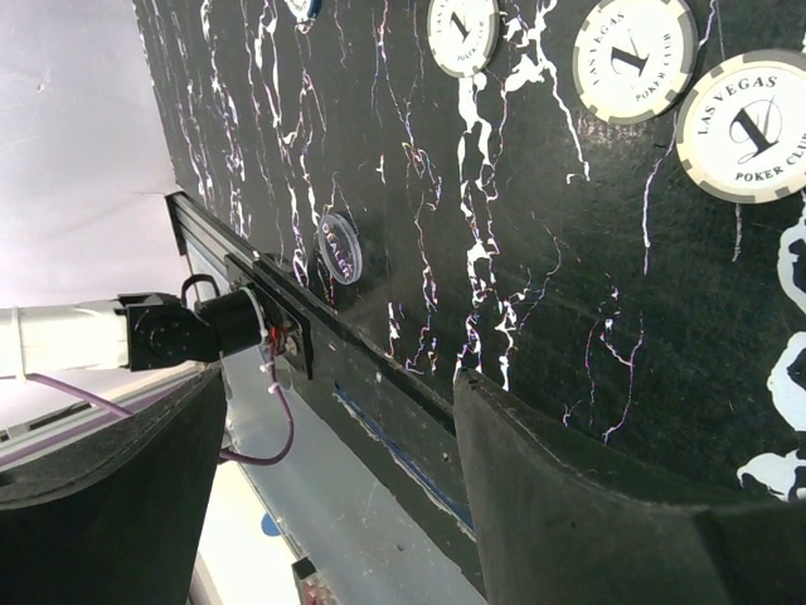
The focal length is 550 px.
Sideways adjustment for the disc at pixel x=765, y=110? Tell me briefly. About 11.3 centimetres to the right.
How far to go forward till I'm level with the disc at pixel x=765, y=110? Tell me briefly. Approximately 4.8 centimetres.
